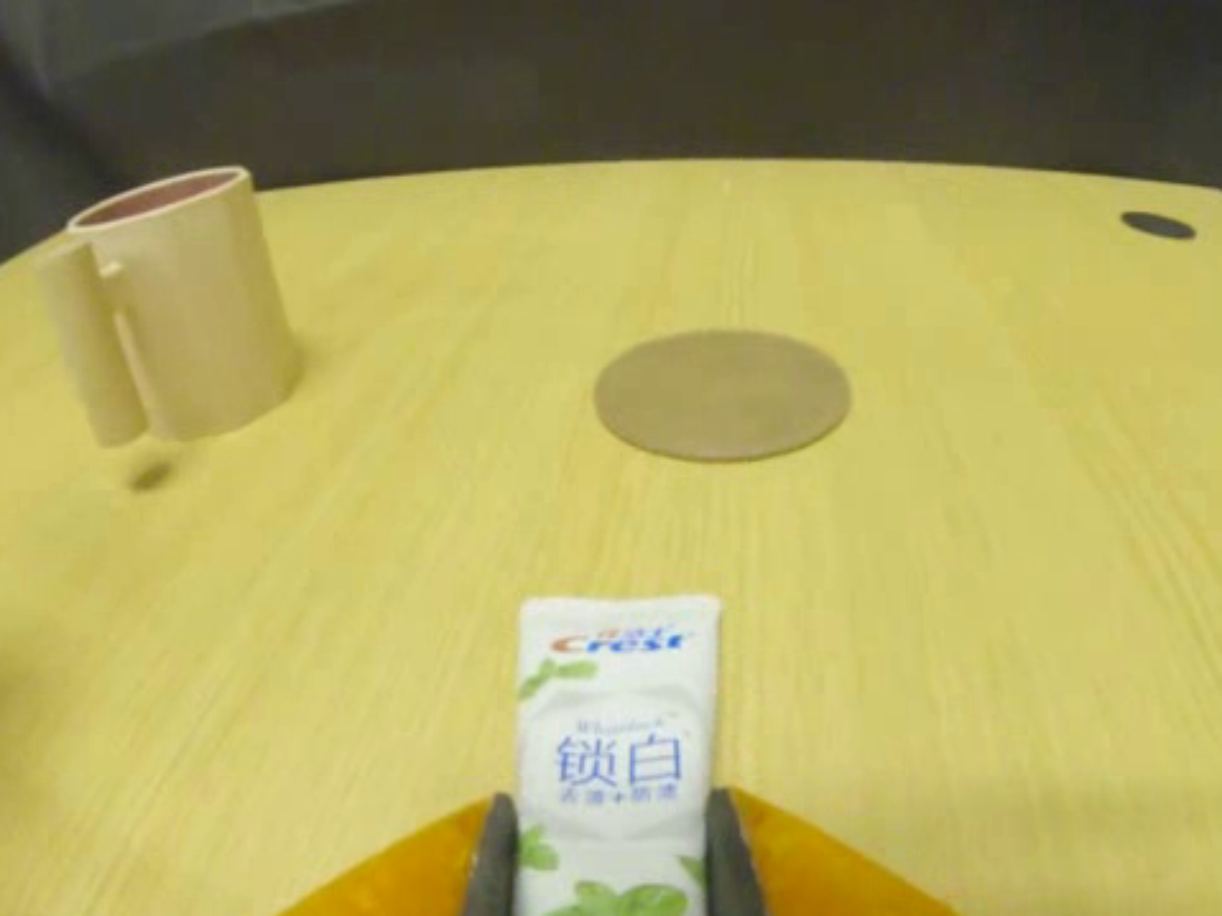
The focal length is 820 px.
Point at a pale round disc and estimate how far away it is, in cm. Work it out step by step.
Position in the image: (728, 394)
Opposite edges: (595, 395), (848, 395)
Apparent size = 848 - 595 = 253 px
Real size ≈ 9.7 cm
Depth = focal length × real size / apparent size = 820 × 9.7 / 253 = 31.4 cm
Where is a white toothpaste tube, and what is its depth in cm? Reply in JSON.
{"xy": [613, 654], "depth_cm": 15.6}
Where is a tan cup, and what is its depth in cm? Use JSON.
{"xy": [161, 284], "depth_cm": 26.7}
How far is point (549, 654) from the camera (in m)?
0.156
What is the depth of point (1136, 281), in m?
0.381
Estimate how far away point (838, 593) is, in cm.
21.5
